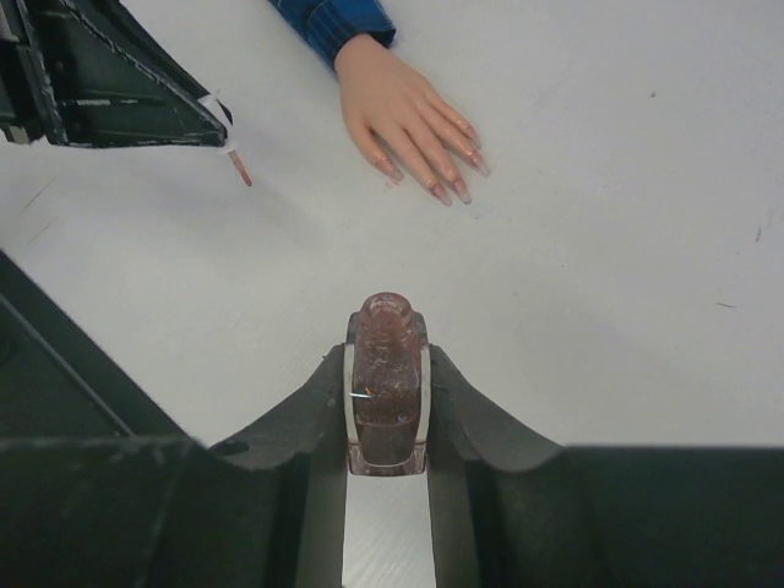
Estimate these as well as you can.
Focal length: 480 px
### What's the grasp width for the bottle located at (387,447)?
About 1.7 centimetres.

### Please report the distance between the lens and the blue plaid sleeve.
About 45.7 centimetres.

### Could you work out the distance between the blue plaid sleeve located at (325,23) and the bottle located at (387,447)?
About 45.9 centimetres.

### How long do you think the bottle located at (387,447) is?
About 4.6 centimetres.

